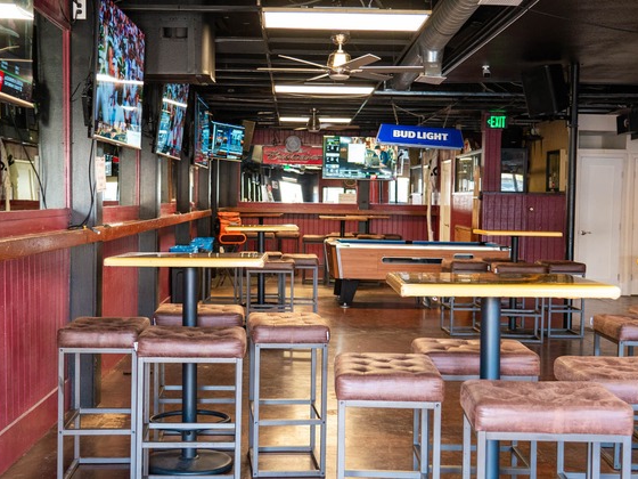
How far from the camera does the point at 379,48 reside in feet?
29.7

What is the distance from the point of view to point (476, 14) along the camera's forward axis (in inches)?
301

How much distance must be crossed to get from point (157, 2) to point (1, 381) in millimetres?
3673

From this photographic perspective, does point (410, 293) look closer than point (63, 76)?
Yes

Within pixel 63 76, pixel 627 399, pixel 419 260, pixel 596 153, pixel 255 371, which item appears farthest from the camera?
pixel 596 153

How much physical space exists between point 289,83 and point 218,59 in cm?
92

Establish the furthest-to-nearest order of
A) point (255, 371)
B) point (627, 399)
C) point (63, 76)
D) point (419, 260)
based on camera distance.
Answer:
point (419, 260), point (63, 76), point (255, 371), point (627, 399)

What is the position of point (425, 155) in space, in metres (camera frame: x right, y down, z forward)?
(2.51, -1.98, 17.96)

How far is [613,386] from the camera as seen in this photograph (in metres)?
3.21

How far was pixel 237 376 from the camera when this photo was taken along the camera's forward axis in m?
3.47

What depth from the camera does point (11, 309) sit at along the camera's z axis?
12.8ft

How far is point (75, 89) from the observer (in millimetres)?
4791

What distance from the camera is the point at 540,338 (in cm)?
801

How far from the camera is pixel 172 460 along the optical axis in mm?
3912

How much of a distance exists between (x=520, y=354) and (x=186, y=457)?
176 centimetres

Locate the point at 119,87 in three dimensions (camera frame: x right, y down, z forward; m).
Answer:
(-1.33, -1.01, 4.98)

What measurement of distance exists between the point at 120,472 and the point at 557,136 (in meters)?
11.4

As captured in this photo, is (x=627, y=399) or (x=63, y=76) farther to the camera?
(x=63, y=76)

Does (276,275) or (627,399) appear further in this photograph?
(276,275)

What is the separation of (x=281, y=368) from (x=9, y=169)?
2850 millimetres

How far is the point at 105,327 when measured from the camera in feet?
12.1

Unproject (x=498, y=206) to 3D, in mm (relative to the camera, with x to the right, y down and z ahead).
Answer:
(2762, -500, 11773)

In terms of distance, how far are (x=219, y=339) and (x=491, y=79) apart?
6.91 meters
